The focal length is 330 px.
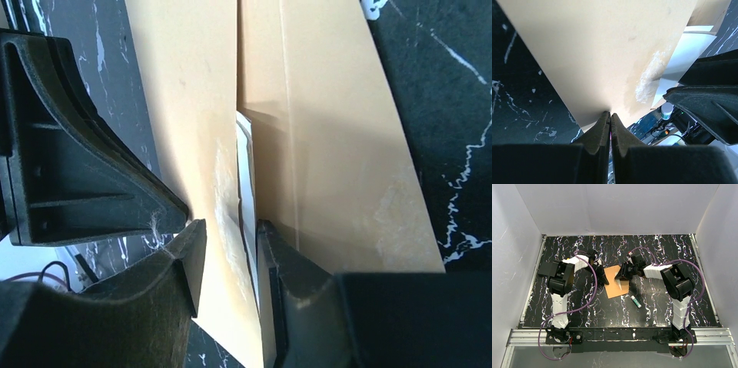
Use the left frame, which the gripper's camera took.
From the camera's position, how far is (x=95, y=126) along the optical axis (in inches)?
6.75

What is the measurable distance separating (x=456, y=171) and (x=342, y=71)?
1.68 inches

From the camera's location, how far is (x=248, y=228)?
15.3cm

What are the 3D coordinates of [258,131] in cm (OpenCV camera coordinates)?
(0.5, -2.1, 13.4)

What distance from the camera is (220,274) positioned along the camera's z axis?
19.4cm

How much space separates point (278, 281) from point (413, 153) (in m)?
0.053

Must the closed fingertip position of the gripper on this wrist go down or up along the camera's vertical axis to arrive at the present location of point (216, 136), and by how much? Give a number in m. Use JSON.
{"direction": "up", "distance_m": 0.041}

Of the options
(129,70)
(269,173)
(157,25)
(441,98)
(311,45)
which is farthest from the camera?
(129,70)

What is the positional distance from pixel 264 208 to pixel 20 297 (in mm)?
119

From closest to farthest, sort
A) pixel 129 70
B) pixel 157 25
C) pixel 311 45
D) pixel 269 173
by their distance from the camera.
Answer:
pixel 311 45, pixel 269 173, pixel 157 25, pixel 129 70

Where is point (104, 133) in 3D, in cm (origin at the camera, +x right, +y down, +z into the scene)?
(-7.5, -2.6, 17.5)

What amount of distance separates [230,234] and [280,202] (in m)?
0.044

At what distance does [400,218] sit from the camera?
4.00 inches

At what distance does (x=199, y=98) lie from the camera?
15.7 centimetres

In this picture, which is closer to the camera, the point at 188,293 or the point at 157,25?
the point at 188,293

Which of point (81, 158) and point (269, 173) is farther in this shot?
point (81, 158)

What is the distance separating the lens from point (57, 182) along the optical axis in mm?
166

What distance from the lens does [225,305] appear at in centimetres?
20.3

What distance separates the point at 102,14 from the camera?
0.207m

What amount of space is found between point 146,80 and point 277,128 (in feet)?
0.331

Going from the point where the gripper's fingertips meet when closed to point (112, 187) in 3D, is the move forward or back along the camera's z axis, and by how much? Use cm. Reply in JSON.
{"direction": "forward", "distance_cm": 2.4}

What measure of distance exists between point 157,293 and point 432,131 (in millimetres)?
80

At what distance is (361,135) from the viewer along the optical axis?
10.2cm

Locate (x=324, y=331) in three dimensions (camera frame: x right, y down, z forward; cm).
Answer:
(1.0, 1.8, 4.0)

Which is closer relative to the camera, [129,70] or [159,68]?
[159,68]

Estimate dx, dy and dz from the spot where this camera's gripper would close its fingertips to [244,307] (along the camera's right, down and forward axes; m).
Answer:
(0.007, 0.051, 0.038)

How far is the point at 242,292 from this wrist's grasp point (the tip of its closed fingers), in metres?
0.053
